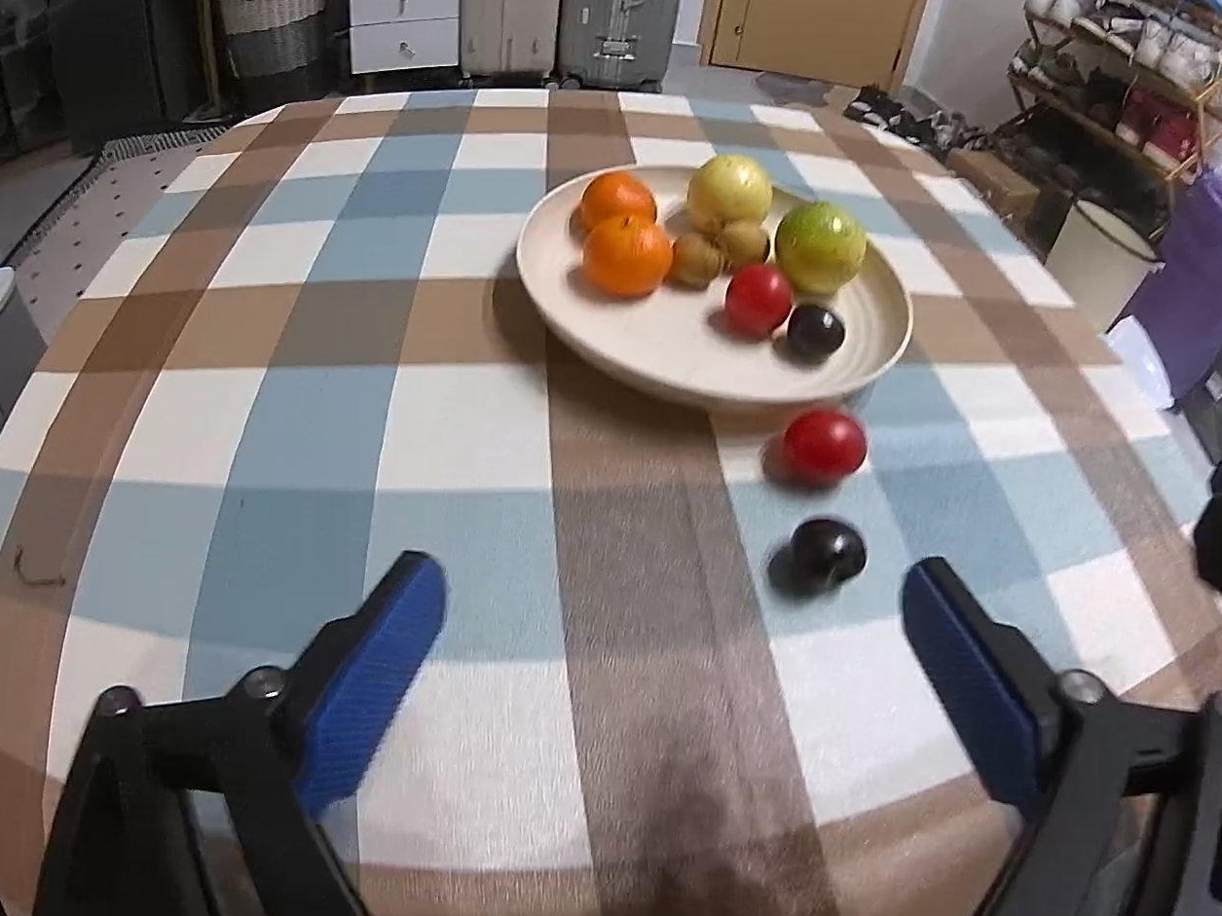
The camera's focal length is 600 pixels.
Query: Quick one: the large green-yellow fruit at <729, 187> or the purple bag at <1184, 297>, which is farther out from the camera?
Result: the purple bag
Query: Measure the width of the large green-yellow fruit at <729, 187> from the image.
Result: 54 millimeters
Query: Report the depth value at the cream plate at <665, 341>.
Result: 305 millimeters
